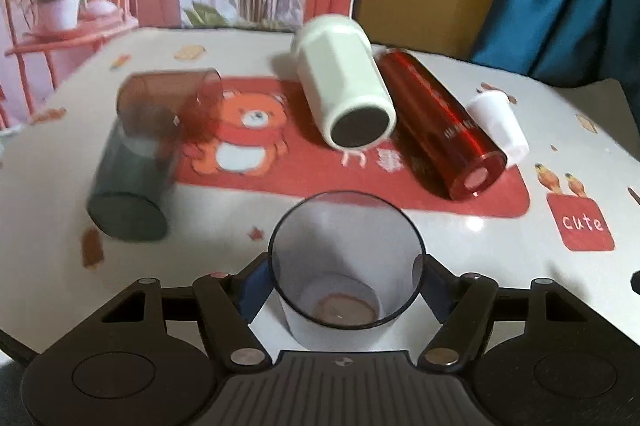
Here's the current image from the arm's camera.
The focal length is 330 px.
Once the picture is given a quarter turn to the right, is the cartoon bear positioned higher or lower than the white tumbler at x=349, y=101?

higher

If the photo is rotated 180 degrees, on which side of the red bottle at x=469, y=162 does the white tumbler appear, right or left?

right

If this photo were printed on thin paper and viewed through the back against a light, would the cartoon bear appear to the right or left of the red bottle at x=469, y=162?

right

